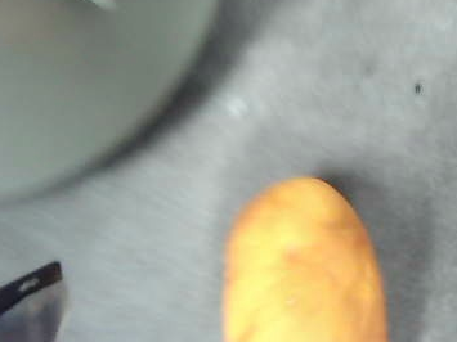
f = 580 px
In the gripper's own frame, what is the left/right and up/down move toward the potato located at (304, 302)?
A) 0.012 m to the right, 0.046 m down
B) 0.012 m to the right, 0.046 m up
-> A)
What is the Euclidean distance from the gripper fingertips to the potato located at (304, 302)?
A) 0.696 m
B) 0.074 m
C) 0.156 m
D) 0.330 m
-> B)
